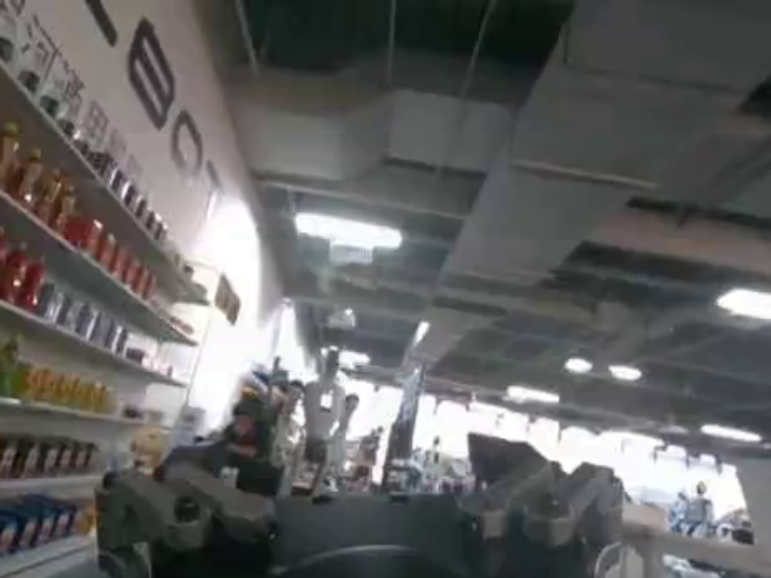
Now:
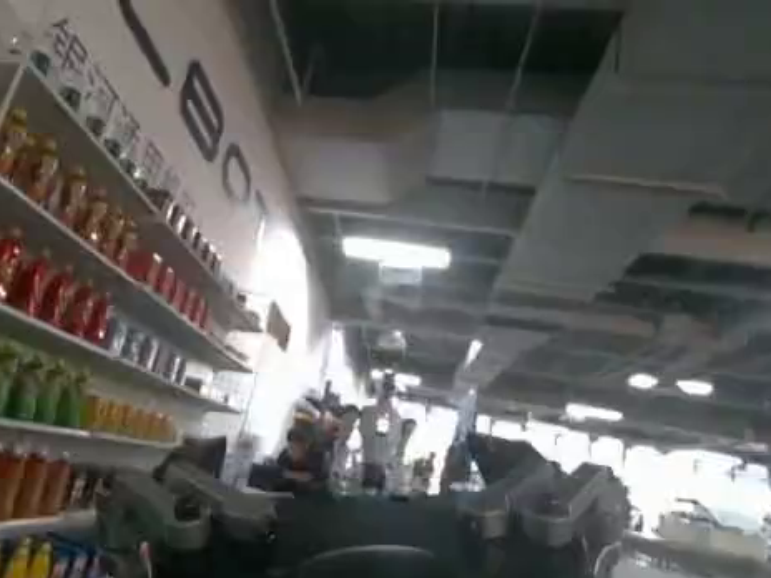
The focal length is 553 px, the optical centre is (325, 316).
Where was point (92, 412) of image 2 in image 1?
[24, 380]
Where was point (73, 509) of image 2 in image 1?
[3, 479]
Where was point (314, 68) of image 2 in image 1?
[272, 39]
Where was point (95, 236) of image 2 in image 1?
[30, 198]
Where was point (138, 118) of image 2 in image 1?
[81, 77]
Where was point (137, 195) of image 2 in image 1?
[76, 157]
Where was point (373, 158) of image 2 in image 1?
[327, 134]
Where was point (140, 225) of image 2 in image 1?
[79, 189]
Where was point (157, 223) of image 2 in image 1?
[98, 188]
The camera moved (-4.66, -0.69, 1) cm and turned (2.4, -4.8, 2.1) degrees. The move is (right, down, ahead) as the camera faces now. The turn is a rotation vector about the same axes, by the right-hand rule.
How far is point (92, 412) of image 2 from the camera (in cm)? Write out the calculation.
In image 1: (24, 380)
Lens distortion: small
Corrected for the turn = (24, 380) rotated by (-2.4, 4.8, -2.1) degrees = (83, 410)
Disparity in x = 83 - 92 = -9 px, too small to triangulate
Estimated depth: about 213.8 cm
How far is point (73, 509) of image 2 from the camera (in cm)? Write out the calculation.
In image 1: (3, 479)
Lens distortion: small
Corrected for the turn = (3, 479) rotated by (-2.4, 4.8, -2.1) degrees = (65, 507)
Disparity in x = 65 - 73 = -8 px, too small to triangulate
Estimated depth: about 216.7 cm
